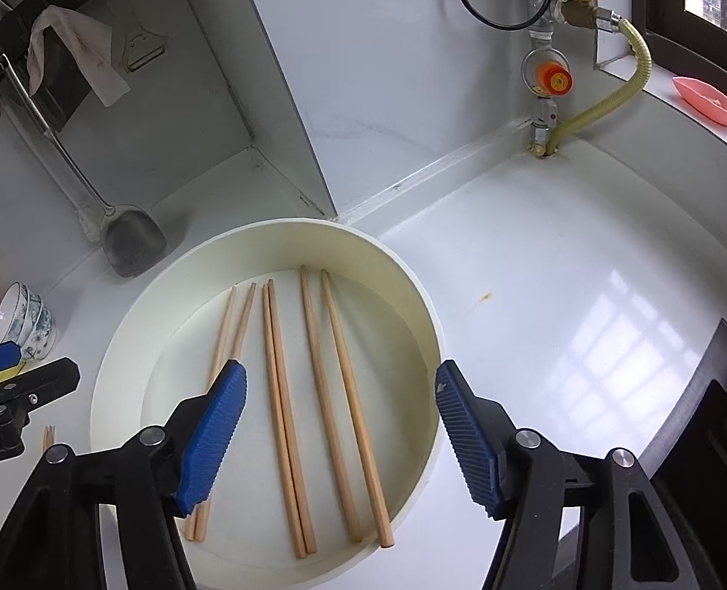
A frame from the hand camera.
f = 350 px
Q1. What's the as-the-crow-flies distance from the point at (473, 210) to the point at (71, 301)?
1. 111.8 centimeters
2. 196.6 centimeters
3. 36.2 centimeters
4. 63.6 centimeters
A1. 4. 63.6 centimeters

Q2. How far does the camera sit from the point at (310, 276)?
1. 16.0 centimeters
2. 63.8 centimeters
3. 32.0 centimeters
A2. 3. 32.0 centimeters

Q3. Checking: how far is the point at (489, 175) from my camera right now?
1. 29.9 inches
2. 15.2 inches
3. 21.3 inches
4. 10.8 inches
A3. 2. 15.2 inches

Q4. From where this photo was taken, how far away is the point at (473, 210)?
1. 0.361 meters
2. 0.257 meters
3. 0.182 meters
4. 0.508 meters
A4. 1. 0.361 meters

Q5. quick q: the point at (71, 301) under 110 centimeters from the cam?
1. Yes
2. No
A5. 1. Yes

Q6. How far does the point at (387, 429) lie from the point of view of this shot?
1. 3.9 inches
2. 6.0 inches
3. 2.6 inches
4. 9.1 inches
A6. 4. 9.1 inches

